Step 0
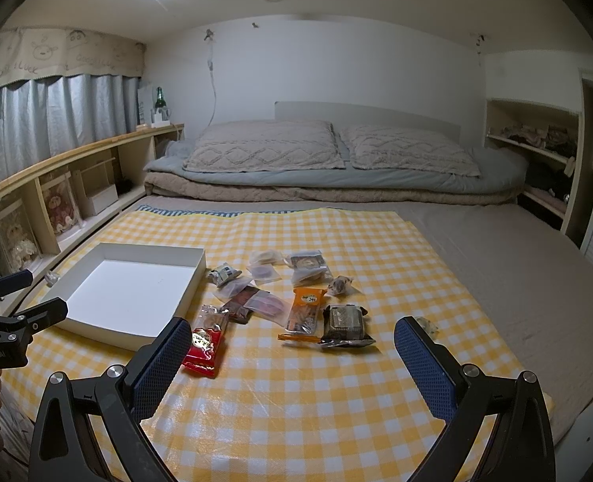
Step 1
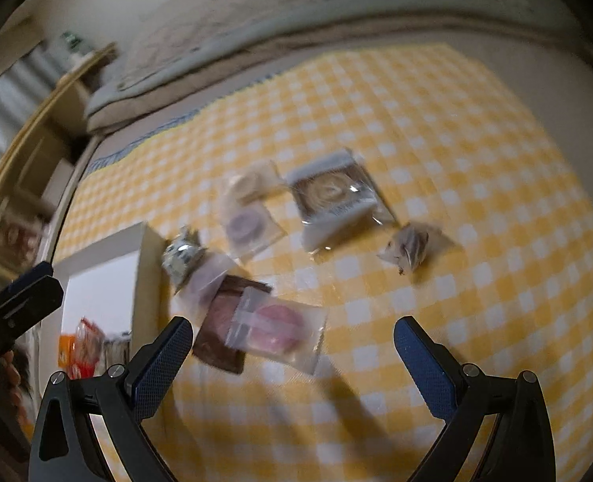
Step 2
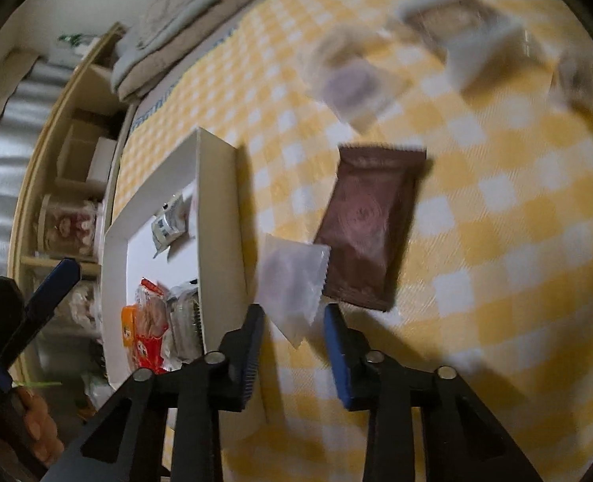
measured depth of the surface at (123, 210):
0.298 metres.
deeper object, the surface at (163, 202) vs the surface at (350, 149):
The surface at (163, 202).
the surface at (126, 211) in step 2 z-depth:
0.301 metres.
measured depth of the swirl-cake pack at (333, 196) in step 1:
0.208 metres.
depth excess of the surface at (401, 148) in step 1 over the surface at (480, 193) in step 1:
0.049 metres.
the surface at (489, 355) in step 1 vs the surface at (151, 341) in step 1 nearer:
The surface at (489, 355) in step 1.
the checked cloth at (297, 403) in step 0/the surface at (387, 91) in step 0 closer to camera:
The checked cloth at (297, 403) in step 0.
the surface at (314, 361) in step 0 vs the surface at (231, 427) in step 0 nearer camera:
The surface at (231, 427) in step 0.
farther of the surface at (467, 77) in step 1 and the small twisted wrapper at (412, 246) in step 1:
The surface at (467, 77) in step 1.
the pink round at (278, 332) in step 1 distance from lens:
0.192 metres.
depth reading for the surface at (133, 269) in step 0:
0.483 metres.
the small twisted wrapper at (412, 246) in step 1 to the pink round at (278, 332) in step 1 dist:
0.126 metres.
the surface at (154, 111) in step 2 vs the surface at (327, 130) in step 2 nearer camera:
The surface at (327, 130) in step 2.
